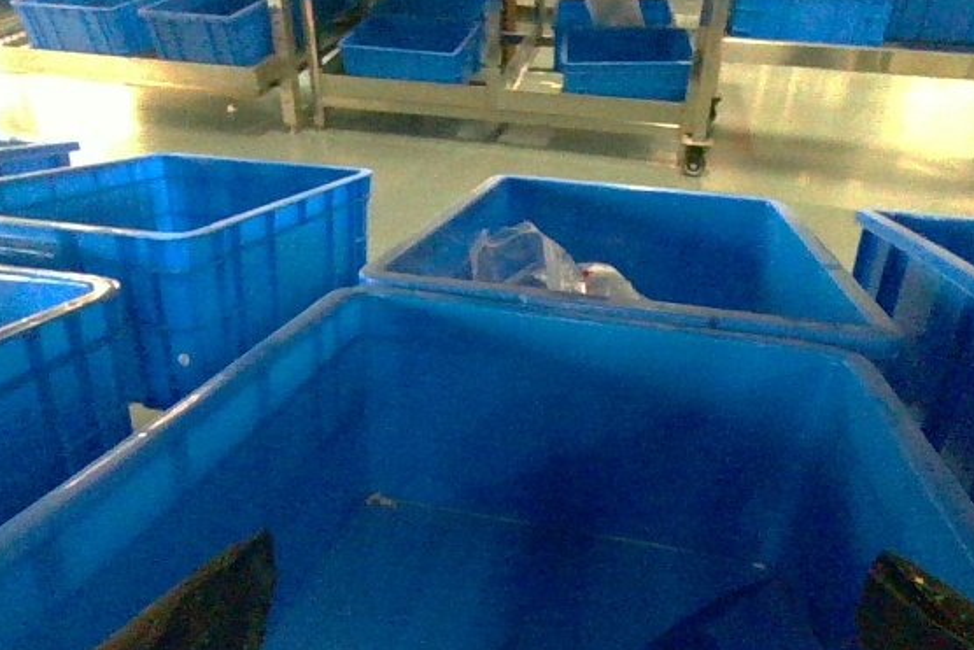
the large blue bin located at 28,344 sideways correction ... Left by 267 mm
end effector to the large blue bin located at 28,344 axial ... 278 mm
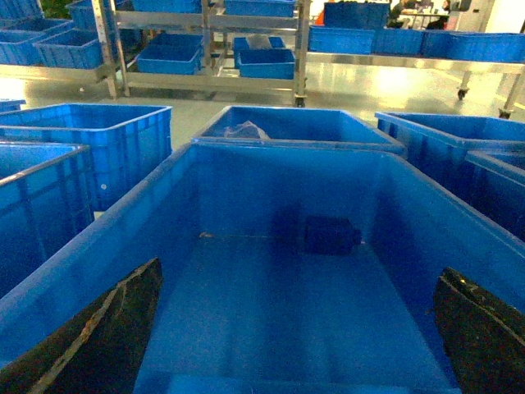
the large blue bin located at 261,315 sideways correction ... Left by 18 mm
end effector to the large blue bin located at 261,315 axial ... 198 mm
